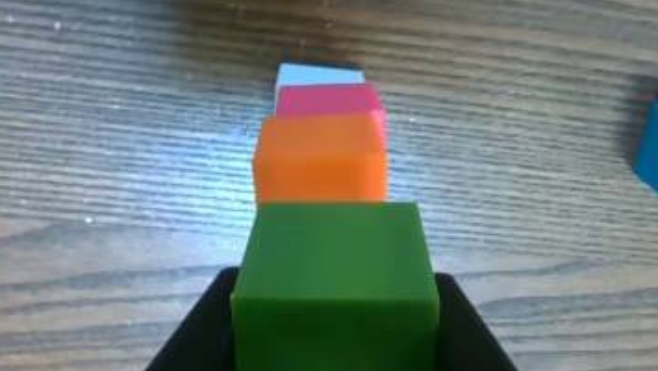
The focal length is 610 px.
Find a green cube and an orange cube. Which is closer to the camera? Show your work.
Green cube: pixel (332, 294), depth ~ 7.6 cm
Orange cube: pixel (321, 158), depth ~ 12.1 cm
Depths: 7.6 < 12.1
Answer: green cube
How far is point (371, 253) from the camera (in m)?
0.084
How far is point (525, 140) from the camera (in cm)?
20.1
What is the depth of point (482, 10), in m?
0.188
